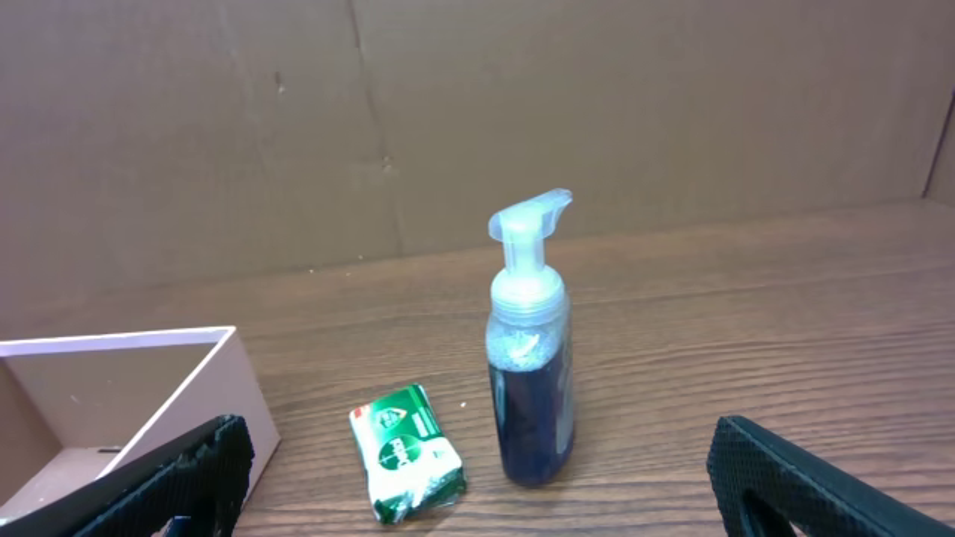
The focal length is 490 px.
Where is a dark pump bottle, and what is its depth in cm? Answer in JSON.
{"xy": [530, 358], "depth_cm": 26.3}
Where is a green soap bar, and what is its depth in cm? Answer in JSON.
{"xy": [406, 451], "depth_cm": 30.4}
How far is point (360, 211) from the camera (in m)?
0.613
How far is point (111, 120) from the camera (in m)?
0.564
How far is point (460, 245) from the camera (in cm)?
63.4
